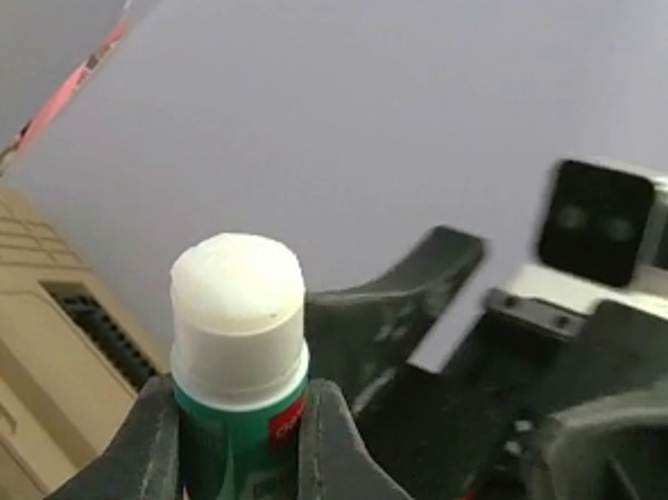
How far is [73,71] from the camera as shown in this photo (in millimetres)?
870

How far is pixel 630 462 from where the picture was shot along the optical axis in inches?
8.90

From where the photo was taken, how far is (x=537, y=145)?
2.541ft

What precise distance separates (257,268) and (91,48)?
80.4 centimetres

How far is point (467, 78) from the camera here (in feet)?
2.597

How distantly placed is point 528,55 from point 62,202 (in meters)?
0.461

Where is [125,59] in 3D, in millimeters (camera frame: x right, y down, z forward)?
(-204, -186, 866)

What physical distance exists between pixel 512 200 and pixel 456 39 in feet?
0.496

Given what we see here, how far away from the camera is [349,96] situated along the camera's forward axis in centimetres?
81.3

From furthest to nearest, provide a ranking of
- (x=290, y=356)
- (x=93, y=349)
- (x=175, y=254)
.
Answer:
(x=175, y=254) → (x=93, y=349) → (x=290, y=356)

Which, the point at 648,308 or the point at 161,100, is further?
the point at 161,100

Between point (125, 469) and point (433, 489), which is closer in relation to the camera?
point (125, 469)

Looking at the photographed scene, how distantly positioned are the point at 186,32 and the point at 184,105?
0.070m

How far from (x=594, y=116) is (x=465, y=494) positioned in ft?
1.852

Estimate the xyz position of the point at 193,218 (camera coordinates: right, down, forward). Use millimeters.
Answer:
(-133, -30, 838)

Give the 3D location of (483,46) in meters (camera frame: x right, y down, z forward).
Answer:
(0.130, -0.177, 0.790)

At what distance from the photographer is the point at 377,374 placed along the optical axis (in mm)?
285

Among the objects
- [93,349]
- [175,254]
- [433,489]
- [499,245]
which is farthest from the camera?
[175,254]

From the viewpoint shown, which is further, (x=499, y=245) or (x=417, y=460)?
(x=499, y=245)

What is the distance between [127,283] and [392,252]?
25.8 cm

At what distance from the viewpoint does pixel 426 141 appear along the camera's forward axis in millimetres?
795

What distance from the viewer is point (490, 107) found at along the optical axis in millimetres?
785

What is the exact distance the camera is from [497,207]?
0.778 metres
